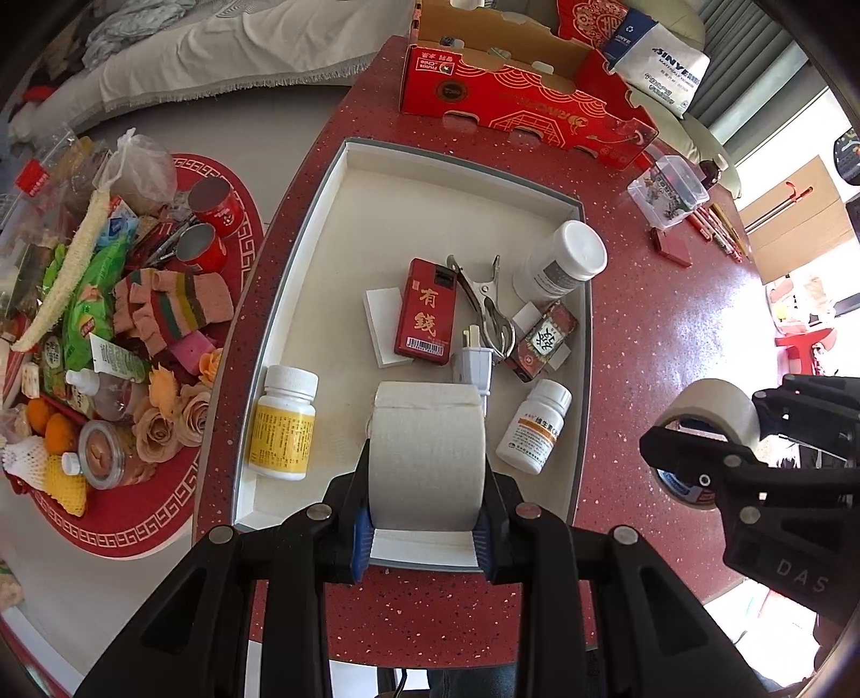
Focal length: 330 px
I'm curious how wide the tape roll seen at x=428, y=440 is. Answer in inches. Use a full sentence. The estimated width of the tape roll seen at x=428, y=440 is 1.2 in.
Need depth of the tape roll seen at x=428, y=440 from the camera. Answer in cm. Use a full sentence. The tape roll seen at x=428, y=440 appears at a camera distance of 8.3 cm.
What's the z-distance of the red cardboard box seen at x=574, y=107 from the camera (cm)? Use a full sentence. Relative to the camera, the red cardboard box seen at x=574, y=107 sits at a depth of 23.6 cm.
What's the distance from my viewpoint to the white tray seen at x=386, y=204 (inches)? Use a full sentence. The camera sees the white tray seen at x=386, y=204 at a depth of 9.4 in.
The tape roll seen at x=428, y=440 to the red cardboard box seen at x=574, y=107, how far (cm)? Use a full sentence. The tape roll seen at x=428, y=440 and the red cardboard box seen at x=574, y=107 sit about 36.2 cm from each other.
